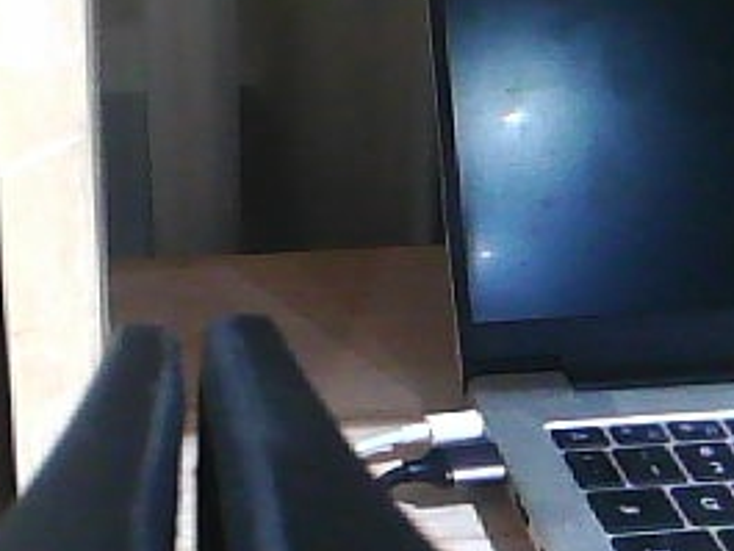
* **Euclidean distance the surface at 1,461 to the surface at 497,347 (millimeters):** 248
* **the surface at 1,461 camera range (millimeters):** 241
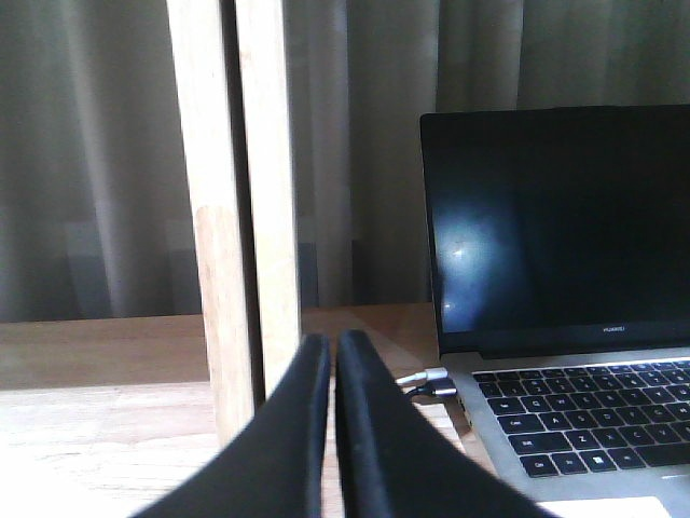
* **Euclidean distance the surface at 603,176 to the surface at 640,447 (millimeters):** 235
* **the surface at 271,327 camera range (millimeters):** 246
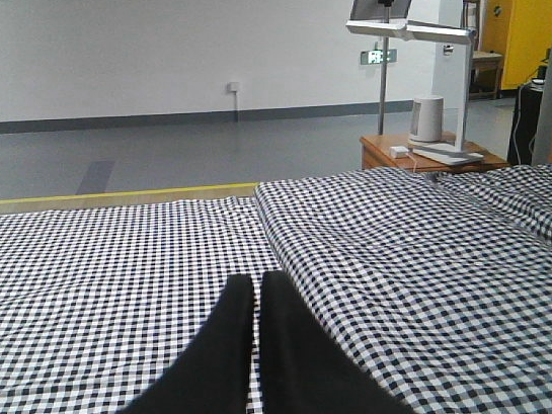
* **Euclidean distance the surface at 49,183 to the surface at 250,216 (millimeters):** 2202
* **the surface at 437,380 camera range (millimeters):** 671
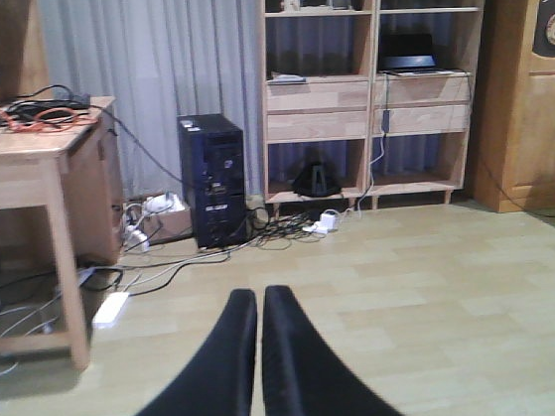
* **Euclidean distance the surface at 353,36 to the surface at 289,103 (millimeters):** 601
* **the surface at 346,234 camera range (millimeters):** 2571
